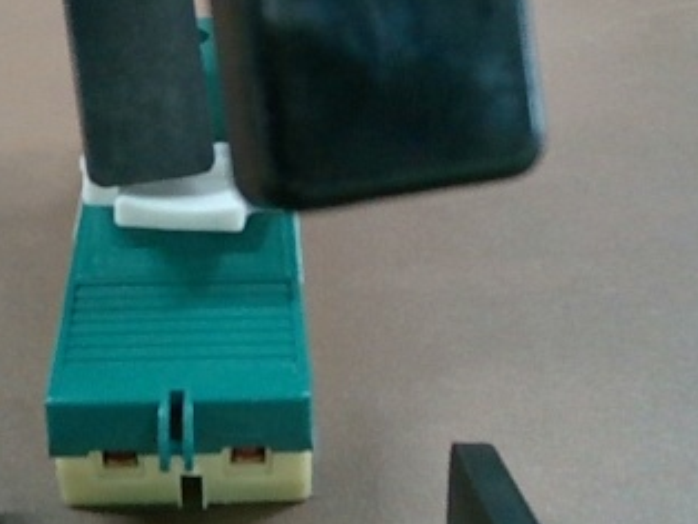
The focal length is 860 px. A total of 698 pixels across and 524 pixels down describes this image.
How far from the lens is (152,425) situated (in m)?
0.138

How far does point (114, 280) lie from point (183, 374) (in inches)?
0.99

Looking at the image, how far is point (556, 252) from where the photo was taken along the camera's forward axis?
8.42 inches

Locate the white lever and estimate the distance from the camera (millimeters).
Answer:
(181, 209), 149 millimeters

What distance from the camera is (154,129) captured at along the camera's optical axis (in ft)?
0.475

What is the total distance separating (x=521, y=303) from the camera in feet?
0.657

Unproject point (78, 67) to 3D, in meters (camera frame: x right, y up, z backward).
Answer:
(-0.046, 0.033, -0.139)

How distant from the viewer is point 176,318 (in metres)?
0.148

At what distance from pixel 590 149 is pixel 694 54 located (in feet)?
0.253

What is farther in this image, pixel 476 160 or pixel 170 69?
pixel 170 69

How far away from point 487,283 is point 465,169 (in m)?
0.126

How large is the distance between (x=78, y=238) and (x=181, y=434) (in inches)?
1.79

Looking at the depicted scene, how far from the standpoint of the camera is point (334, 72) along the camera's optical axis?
0.075m

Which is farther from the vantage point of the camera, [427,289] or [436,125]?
[427,289]

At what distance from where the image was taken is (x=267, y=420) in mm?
140

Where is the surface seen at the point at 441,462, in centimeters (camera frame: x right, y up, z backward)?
(1.6, -3.7, -16.6)

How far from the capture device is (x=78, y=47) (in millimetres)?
138

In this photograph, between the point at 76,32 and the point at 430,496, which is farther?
the point at 430,496
